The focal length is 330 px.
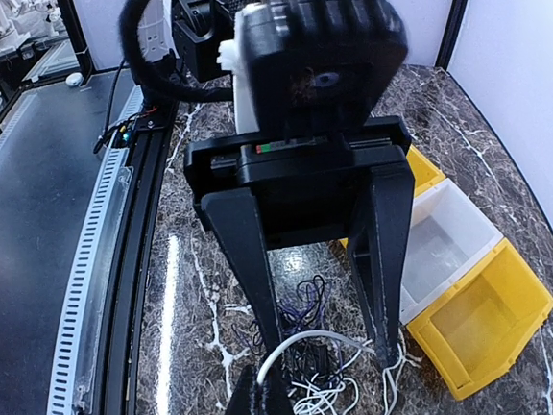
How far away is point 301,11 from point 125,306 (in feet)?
1.398

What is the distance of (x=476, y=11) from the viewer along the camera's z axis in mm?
636

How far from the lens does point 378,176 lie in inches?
5.20

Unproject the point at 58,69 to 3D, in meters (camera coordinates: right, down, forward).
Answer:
(-0.663, -0.427, 0.792)

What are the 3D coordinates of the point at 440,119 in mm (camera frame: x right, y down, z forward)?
(363, -193, 650)

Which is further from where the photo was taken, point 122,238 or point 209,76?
point 122,238

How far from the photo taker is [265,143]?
0.441 ft

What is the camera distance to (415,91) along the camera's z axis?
28.09 inches

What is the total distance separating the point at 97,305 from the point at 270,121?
40.4 centimetres

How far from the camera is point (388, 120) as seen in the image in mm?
140

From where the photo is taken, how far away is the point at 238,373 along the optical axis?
1.153 ft

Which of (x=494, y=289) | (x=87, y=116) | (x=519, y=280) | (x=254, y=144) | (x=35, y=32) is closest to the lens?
(x=254, y=144)

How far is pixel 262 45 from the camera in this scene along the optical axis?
6.6 centimetres

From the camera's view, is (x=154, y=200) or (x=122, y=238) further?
(x=154, y=200)

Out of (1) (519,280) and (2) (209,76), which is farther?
(1) (519,280)

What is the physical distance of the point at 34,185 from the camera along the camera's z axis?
0.516m

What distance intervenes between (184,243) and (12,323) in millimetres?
303

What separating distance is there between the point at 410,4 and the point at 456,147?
1.402 feet

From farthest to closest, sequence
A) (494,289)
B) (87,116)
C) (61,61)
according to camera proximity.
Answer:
(61,61)
(87,116)
(494,289)

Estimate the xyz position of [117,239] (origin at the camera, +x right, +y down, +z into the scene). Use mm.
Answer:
(-239, 48, 455)

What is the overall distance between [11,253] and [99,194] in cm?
19.4

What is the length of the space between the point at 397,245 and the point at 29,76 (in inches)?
45.57

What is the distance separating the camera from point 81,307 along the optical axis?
1.260 ft
